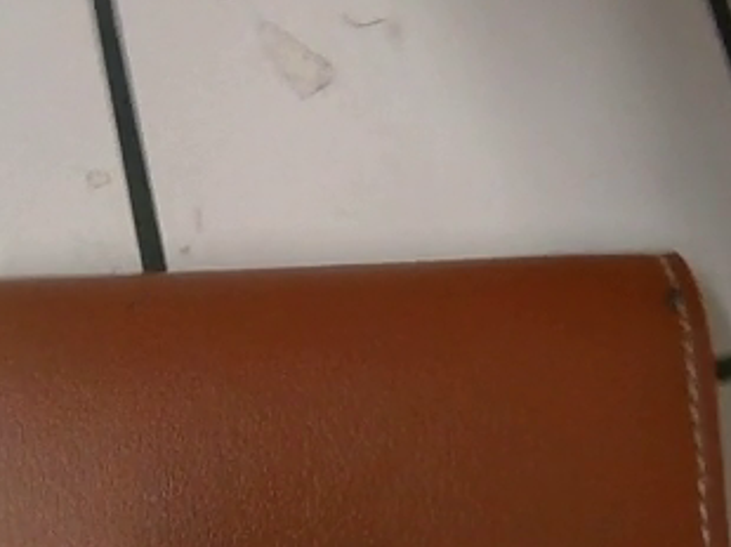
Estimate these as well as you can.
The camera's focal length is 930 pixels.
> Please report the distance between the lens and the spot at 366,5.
16.2 centimetres
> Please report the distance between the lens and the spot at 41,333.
12.3 centimetres
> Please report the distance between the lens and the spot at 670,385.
12.7 centimetres
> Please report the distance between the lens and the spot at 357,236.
15.1 centimetres
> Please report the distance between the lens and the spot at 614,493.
12.1 centimetres
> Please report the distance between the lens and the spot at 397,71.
15.9 centimetres
